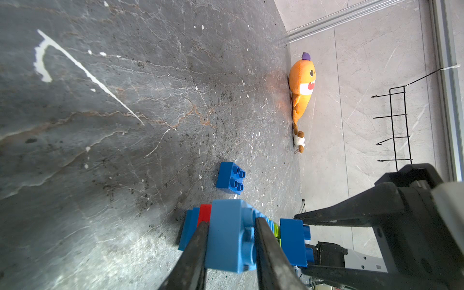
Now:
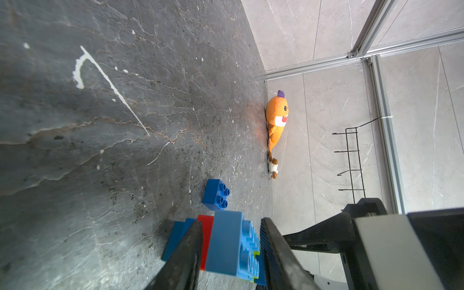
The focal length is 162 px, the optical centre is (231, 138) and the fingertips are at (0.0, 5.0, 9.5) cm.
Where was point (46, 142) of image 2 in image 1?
[17, 147]
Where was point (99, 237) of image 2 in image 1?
[99, 235]
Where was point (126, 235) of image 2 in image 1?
[131, 229]
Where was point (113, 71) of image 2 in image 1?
[87, 56]
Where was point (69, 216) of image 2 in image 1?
[61, 219]
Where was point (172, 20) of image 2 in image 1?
out of view
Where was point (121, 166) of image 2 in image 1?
[114, 161]
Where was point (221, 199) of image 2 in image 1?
[235, 182]
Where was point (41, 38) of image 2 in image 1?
out of view
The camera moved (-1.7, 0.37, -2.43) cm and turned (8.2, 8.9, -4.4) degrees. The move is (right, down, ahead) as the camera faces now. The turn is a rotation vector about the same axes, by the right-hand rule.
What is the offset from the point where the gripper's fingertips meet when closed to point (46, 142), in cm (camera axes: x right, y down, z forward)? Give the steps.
Same point in image 1: (17, 147)
Lens distortion: small
Without the rotation = (17, 147) rotated by (-8.2, -8.9, 4.4) degrees = (-76, 154)
Shift in x = -76 - 46 = -122 px
Pixels from centre = -76 - 231 = -307 px
Depth = (focal length * move right - pixels from centre * move ahead) / shift = (162 * (-1.7) - (-307) * (-2.43)) / (-122) = (-275.4 - 746.01) / (-122) = -1021.41 / (-122) = 8.4 cm
Right of the camera = (x - centre x) * depth / focal length = (46 - 231) * 8.4 / 162 = -9.6 cm
Down from the camera = (y - centre y) * depth / focal length = (142 - 138) * 8.4 / 162 = 0.2 cm
Offset = (right, down, depth) - fingertips = (-9.6, 0.2, 8.4) - (0.0, 5.0, 9.5) = (-9.6, -4.8, -1.1) cm
Between the fingers? no
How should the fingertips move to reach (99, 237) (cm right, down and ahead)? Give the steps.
Same point in image 1: (99, 235)
Lens distortion: small
Without the rotation = (99, 235) rotated by (-8.2, -8.9, 4.4) degrees = (20, 276)
Shift in x = 20 - 99 = -79 px
Pixels from centre = 20 - 231 = -211 px
Depth = (focal length * move right - pixels from centre * move ahead) / shift = (162 * (-1.7) - (-211) * (-2.43)) / (-79) = (-275.4 - 512.73) / (-79) = -788.13 / (-79) = 10.0 cm
Right of the camera ~ -8.1 cm
Down from the camera ~ 5.7 cm
Offset = (right, down, depth) - fingertips = (-8.1, 5.7, 10.0) - (0.0, 5.0, 9.5) = (-8.1, 0.7, 0.5) cm
Between the fingers? no
